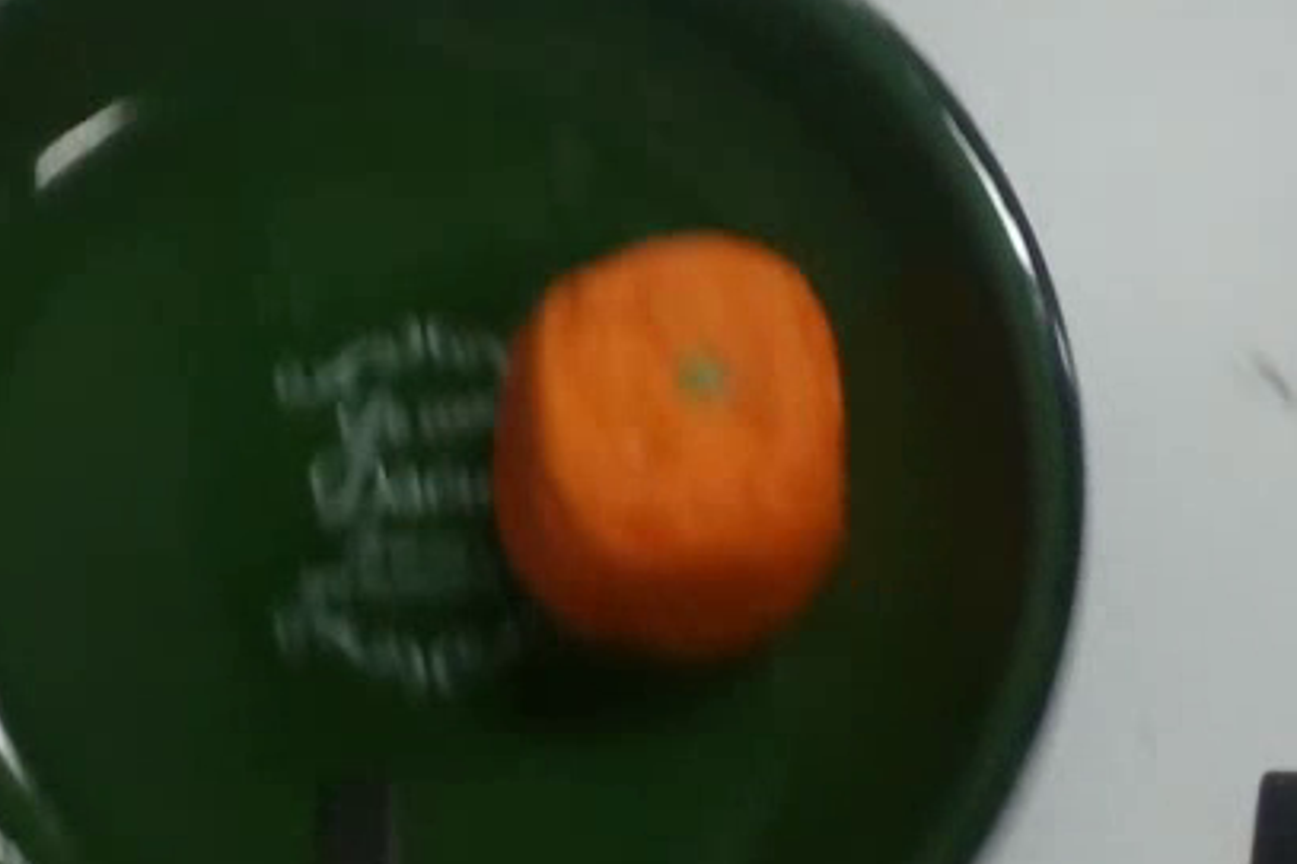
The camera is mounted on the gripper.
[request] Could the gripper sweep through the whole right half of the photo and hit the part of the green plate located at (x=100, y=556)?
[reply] no
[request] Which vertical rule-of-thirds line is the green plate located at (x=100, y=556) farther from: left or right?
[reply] right
